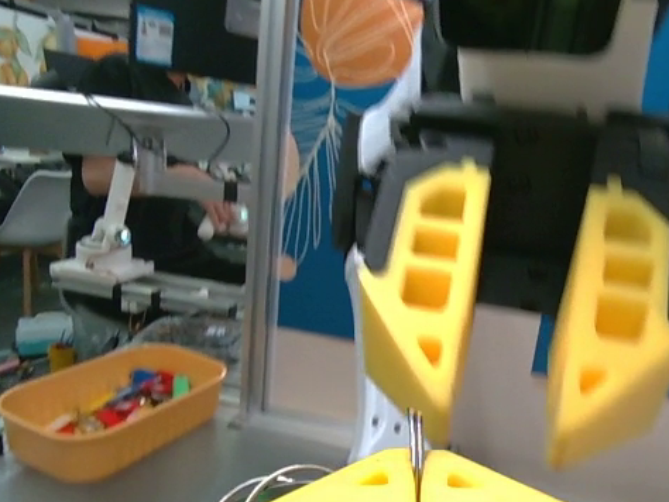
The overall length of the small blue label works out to 72 mm.
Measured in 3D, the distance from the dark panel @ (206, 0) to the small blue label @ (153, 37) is 92 mm.
